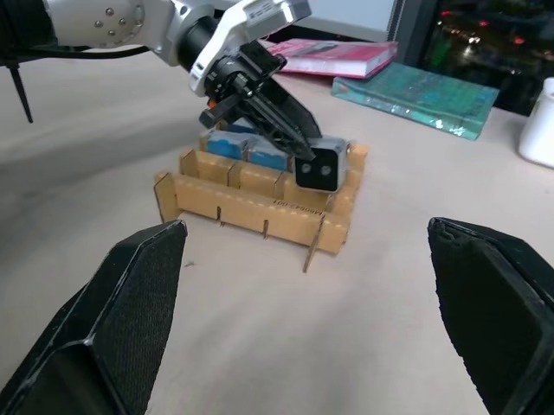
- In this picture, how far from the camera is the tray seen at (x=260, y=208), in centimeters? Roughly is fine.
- 30 cm
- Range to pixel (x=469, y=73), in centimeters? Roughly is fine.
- 86 cm
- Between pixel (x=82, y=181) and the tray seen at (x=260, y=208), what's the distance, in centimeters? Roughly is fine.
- 20 cm
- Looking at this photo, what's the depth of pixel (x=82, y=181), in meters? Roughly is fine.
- 0.35 m
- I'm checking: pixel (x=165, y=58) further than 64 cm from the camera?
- no
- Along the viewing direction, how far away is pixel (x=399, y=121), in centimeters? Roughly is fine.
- 55 cm
